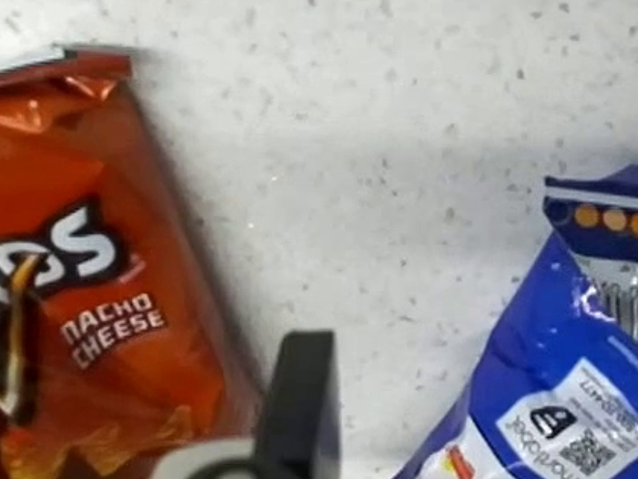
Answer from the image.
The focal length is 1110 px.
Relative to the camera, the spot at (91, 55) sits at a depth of 9.8 inches.
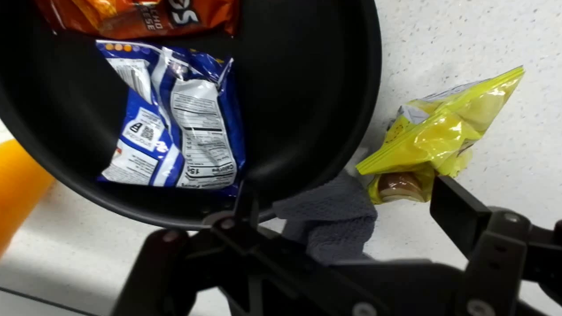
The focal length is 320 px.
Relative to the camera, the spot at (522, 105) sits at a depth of 12.1 inches.
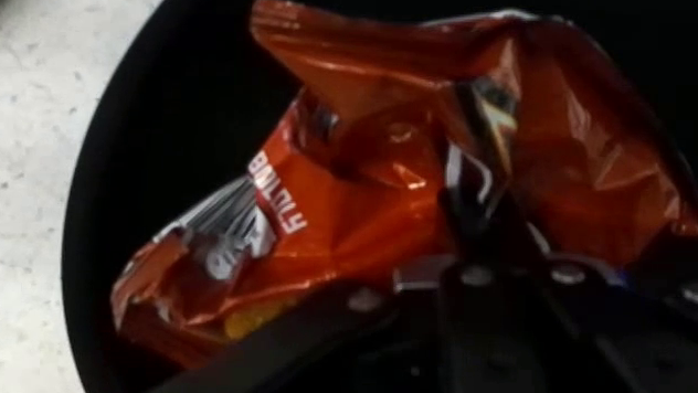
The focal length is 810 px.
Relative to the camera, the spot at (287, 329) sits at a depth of 4.5 inches.
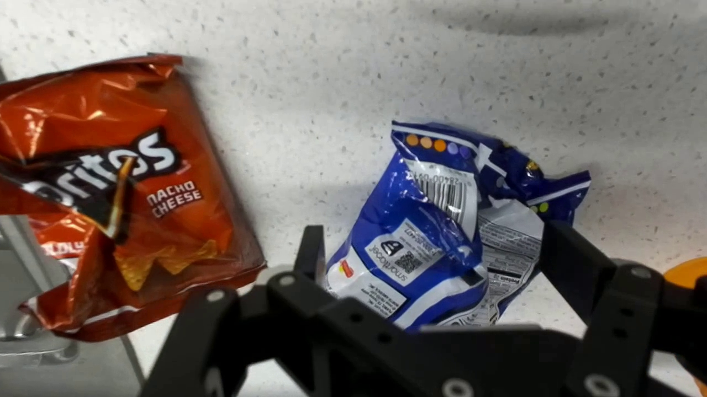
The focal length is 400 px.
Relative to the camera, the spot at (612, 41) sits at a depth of 7.0 inches.
